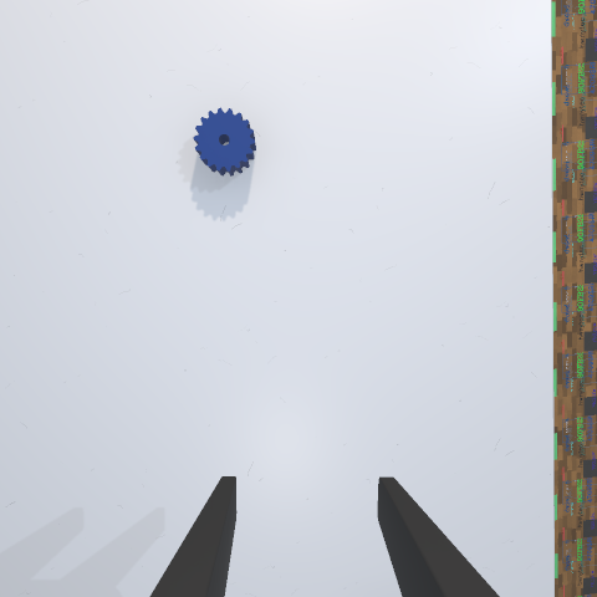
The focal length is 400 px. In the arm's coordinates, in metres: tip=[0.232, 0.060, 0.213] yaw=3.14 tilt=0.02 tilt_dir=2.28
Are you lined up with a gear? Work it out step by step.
Gear: pixel (222, 133)
Spot straight below the gripper: (290, 368)
Error right in the image ≈ -0.046 m
Error up in the image ≈ 0.159 m
Image right, in the arm's axes = (cos(yaw), sin(yaw)) = (cos(3.14), sin(3.14)) = (-1.000, 0.002)
Image up, in the arm's axes = (-sin(yaw), cos(yaw)) = (-0.002, -1.000)
Move = error right × image right + error up × image up = -0.046 × (-1.000, 0.002) + 0.159 × (-0.002, -1.000) = (0.046, -0.159) m
Target = tip + move = (0.232, 0.060) + (0.046, -0.159) = (0.278, -0.099) m
Length of the move = √(0.046² + (-0.159)²) = 0.166 m
Lined up (within 0.02 m)? 0.166 ≥ 0.02, so no
